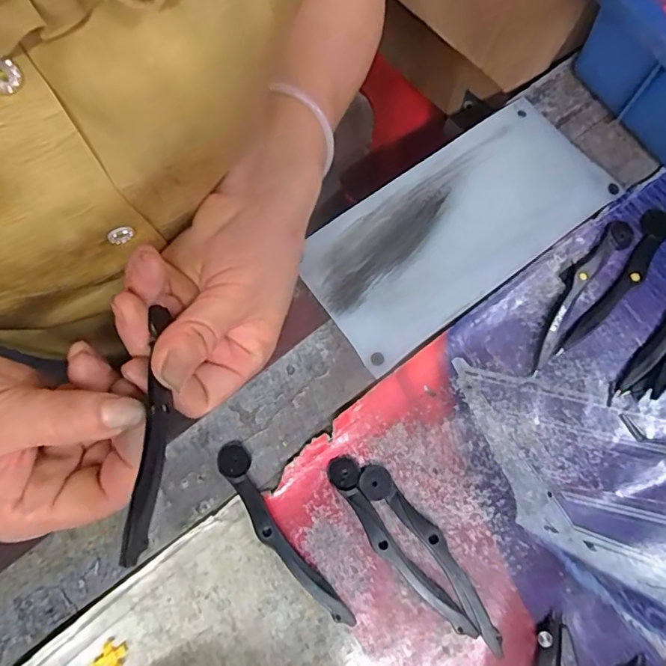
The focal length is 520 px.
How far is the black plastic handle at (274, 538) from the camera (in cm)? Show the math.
Opposite edges: (223, 445), (338, 622)
Physical size ≈ 11.5 cm
Size in pixels = √((338 - 223)² + (622 - 445)²) = 211 px
Depth = focal length × physical size / size in pixels = 520 × 11.5 / 211 = 28.3 cm
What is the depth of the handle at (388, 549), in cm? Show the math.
Opposite edges: (333, 460), (459, 634)
Physical size ≈ 11.6 cm
Size in pixels = √((459 - 333)² + (634 - 460)²) = 215 px
Depth = focal length × physical size / size in pixels = 520 × 11.6 / 215 = 28.1 cm
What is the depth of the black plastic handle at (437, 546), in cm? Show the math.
Opposite edges: (363, 467), (502, 639)
Physical size ≈ 11.9 cm
Size in pixels = √((502 - 363)² + (639 - 467)²) = 221 px
Depth = focal length × physical size / size in pixels = 520 × 11.9 / 221 = 28.0 cm
